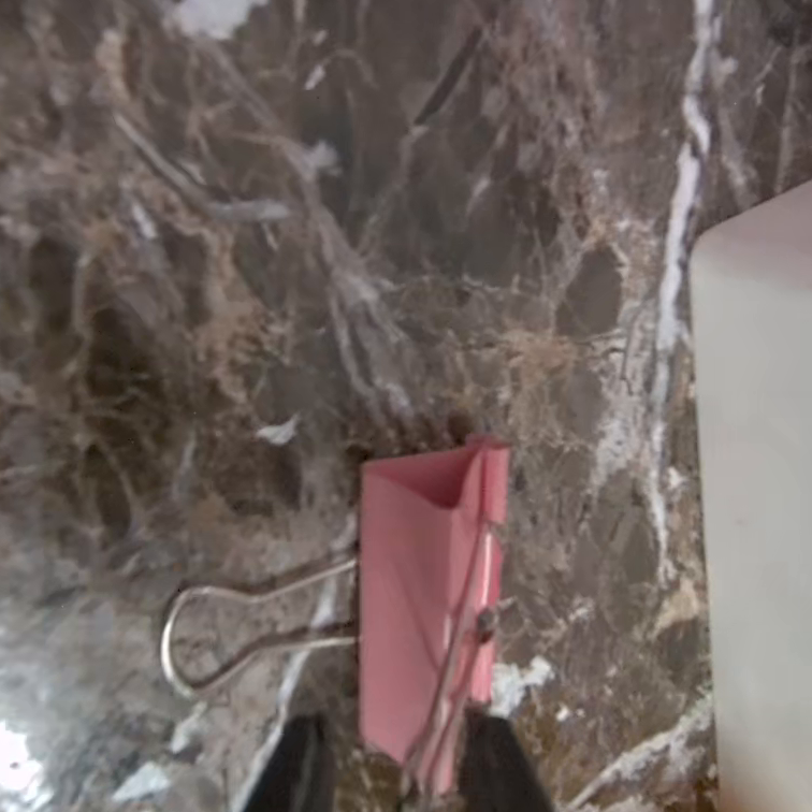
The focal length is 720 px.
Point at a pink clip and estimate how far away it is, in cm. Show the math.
Position in the image: (424, 596)
Edge pixels: (414, 783), (436, 452)
Span in pixels = √((436 - 414)² + (783 - 452)²) = 332 px
Real span ≈ 5.4 cm
Distance from the camera = focal length · real span / span in pixels = 720 · 5.4 / 332 = 11.7 cm
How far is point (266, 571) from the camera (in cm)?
12.0
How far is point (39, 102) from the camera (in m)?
0.088
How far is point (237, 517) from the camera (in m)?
0.115
